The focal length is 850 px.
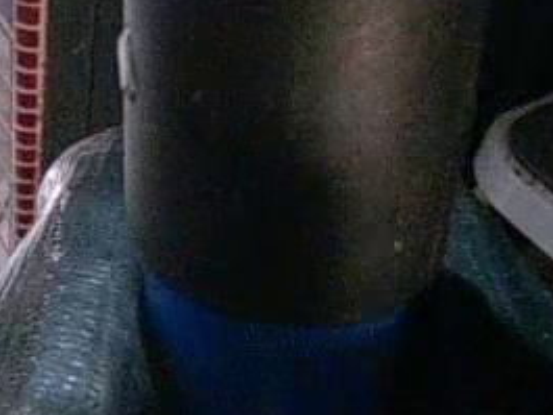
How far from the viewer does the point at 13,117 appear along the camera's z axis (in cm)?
60.5

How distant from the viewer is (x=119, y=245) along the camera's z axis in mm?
65

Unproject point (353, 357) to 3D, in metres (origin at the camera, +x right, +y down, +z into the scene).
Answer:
(0.005, 0.010, 0.063)

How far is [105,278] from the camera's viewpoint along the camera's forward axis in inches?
2.46

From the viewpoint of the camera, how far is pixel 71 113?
620 millimetres

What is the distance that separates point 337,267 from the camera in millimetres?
59

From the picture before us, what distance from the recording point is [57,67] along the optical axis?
1.890ft

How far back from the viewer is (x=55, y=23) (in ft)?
1.78

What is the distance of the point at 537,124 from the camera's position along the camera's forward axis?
0.71 metres

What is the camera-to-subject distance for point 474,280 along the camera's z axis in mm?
66

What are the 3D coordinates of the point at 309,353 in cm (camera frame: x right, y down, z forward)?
(0.2, 1.0, 6.1)
